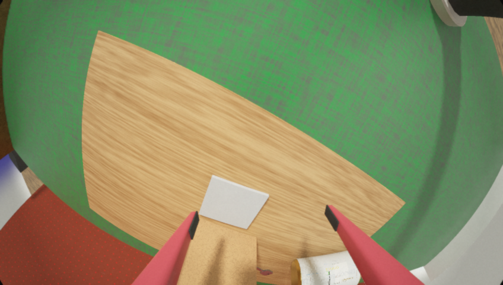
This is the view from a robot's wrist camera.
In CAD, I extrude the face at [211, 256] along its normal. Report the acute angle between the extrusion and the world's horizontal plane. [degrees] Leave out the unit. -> 0
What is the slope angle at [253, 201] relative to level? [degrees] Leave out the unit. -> 0
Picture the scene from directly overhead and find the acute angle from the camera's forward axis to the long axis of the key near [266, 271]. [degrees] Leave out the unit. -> 41
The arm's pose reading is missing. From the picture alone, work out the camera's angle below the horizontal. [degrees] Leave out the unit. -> 65
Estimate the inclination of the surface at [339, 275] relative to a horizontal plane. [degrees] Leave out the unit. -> 60
